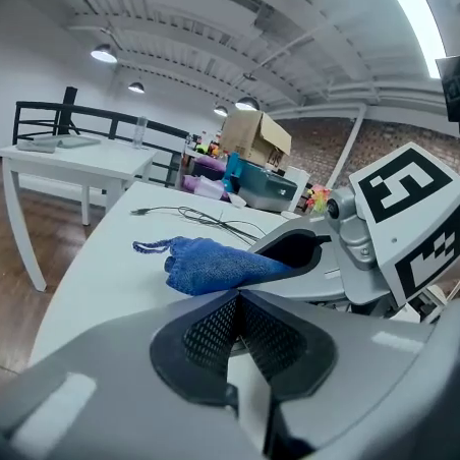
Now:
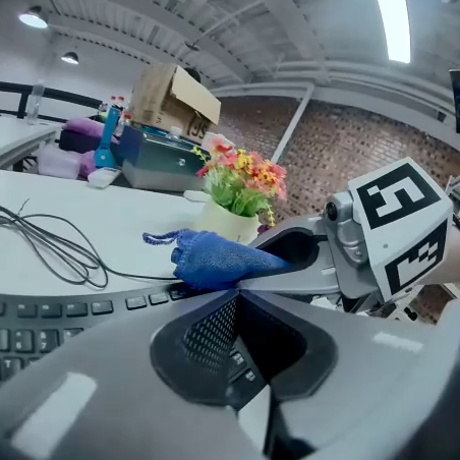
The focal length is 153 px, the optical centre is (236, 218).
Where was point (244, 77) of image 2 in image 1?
[298, 101]
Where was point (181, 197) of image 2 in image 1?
[279, 216]
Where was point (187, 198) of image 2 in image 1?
[283, 216]
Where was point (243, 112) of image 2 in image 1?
[300, 134]
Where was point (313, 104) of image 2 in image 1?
[367, 123]
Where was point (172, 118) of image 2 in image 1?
[258, 153]
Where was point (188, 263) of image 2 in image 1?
moved
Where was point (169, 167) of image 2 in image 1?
[271, 194]
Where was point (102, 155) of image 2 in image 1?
[225, 183]
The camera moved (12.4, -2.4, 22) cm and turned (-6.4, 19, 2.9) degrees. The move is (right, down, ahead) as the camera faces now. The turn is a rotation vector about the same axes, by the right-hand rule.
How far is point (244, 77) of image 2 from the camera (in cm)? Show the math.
Same point in image 1: (298, 101)
Lens distortion: too large to triangulate
Depth by eye ≈ 275.8 cm
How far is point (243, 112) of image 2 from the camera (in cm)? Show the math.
Same point in image 1: (300, 134)
Lens distortion: too large to triangulate
Depth by eye ≈ 288.8 cm
